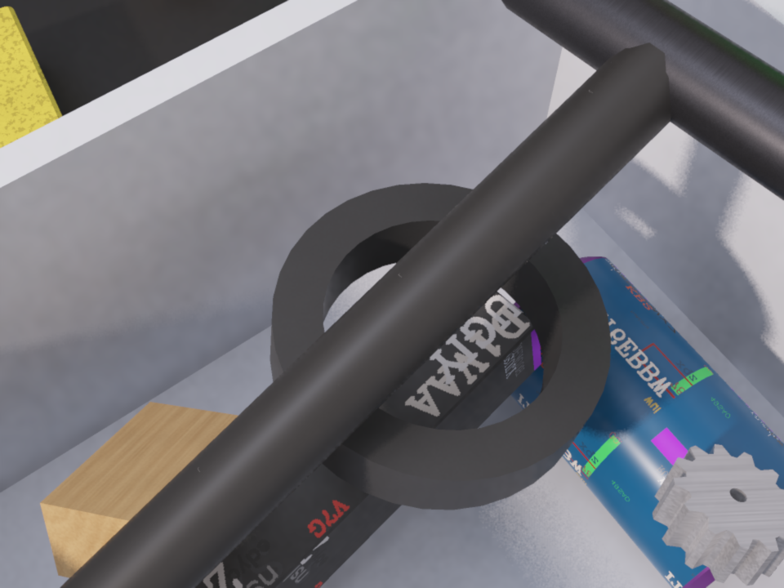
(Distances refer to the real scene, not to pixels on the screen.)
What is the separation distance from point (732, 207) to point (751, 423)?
3.21 inches

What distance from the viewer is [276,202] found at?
37.6 centimetres

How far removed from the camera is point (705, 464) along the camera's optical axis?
328 millimetres

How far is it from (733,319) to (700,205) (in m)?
0.06

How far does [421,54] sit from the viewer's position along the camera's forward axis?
36.1 centimetres

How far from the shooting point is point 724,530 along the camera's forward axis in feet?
1.01

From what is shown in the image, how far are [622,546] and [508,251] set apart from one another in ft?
0.60

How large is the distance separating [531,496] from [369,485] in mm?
129

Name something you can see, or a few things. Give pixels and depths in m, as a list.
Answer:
- gear (723, 514): 0.312 m

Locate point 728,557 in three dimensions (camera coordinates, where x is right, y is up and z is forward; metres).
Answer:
(0.103, -0.080, 0.308)

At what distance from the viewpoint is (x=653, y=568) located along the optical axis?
39.8 cm

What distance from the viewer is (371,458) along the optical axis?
0.949 ft

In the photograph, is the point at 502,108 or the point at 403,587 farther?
the point at 502,108

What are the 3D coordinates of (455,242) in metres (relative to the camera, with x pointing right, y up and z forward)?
(0.017, 0.014, 0.269)

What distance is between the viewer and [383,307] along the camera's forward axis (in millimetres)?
267

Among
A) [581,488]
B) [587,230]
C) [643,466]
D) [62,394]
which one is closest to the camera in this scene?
[643,466]

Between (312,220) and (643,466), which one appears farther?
(312,220)

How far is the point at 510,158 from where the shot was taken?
10.94 inches
